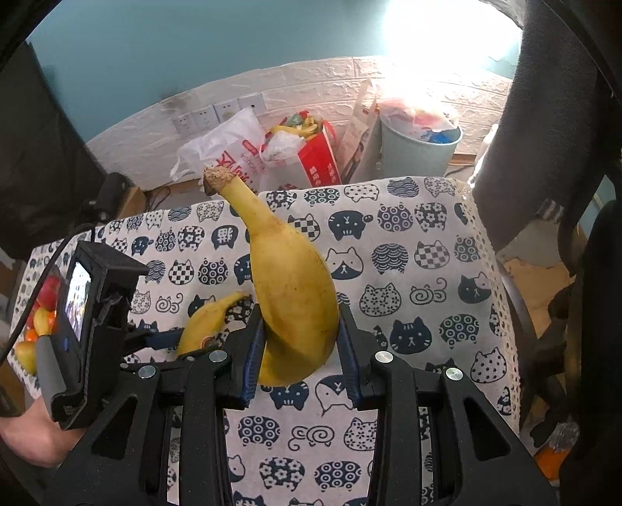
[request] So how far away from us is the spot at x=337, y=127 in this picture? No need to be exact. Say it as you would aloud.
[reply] Seventy-one centimetres.
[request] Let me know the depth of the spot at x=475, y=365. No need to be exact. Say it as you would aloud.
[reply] Sixteen centimetres.
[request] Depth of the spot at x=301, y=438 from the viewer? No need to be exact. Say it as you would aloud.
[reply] Seventeen centimetres.
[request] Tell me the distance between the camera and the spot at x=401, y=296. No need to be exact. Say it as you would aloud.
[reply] Twenty-three centimetres.
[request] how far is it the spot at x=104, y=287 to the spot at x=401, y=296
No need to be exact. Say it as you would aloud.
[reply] Twenty-five centimetres.
